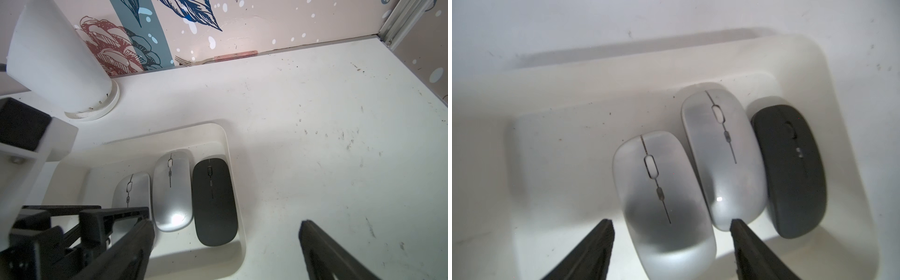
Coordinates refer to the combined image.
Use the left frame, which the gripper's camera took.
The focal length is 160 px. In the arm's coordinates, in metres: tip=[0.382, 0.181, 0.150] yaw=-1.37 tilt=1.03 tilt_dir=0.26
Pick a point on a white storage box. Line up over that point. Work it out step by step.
White storage box: pixel (225, 145)
Going straight down, the gripper lands at: (232, 237)
Gap right in the image ≈ -0.010 m
Gap up in the image ≈ 0.121 m
Image right, in the arm's axes = (cos(yaw), sin(yaw)) = (cos(-1.37), sin(-1.37)) = (0.199, -0.980)
Image up, in the arm's axes = (-sin(yaw), cos(yaw)) = (0.980, 0.199)
Move = gap right × image right + gap up × image up = -0.010 × (0.199, -0.980) + 0.121 × (0.980, 0.199) = (0.117, 0.034) m
New position = tip + move = (0.382, 0.181) + (0.117, 0.034) = (0.499, 0.215) m
Distance to move = √(0.117² + 0.034²) = 0.122 m
Lined up before moving (within 0.02 m)? 0.122 ≥ 0.02, so no
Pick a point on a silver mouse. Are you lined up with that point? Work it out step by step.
Silver mouse: pixel (132, 188)
Going straight down, the gripper lands at: (232, 237)
Gap right in the image ≈ -0.146 m
Gap up in the image ≈ 0.054 m
Image right, in the arm's axes = (cos(yaw), sin(yaw)) = (cos(-1.37), sin(-1.37)) = (0.199, -0.980)
Image up, in the arm's axes = (-sin(yaw), cos(yaw)) = (0.980, 0.199)
Move = gap right × image right + gap up × image up = -0.146 × (0.199, -0.980) + 0.054 × (0.980, 0.199) = (0.024, 0.154) m
New position = tip + move = (0.382, 0.181) + (0.024, 0.154) = (0.406, 0.335) m
Distance to move = √(0.024² + 0.154²) = 0.156 m
Lined up (within 0.02 m)? 0.156 ≥ 0.02, so no
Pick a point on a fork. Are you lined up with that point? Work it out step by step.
Fork: pixel (218, 58)
Going straight down, the gripper lands at: (232, 237)
Gap right in the image ≈ -0.033 m
Gap up in the image ≈ 0.394 m
Image right, in the arm's axes = (cos(yaw), sin(yaw)) = (cos(-1.37), sin(-1.37)) = (0.199, -0.980)
Image up, in the arm's axes = (-sin(yaw), cos(yaw)) = (0.980, 0.199)
Move = gap right × image right + gap up × image up = -0.033 × (0.199, -0.980) + 0.394 × (0.980, 0.199) = (0.380, 0.111) m
New position = tip + move = (0.382, 0.181) + (0.380, 0.111) = (0.762, 0.292) m
Distance to move = √(0.380² + 0.111²) = 0.396 m
Lined up (within 0.02 m)? 0.396 ≥ 0.02, so no
